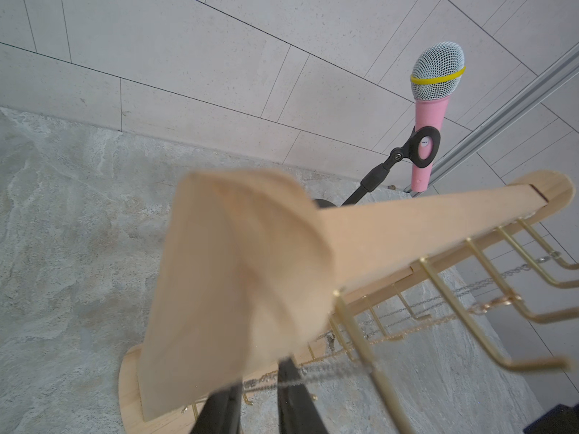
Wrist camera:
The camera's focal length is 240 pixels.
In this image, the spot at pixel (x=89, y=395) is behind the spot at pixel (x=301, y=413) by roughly 0.129 metres.
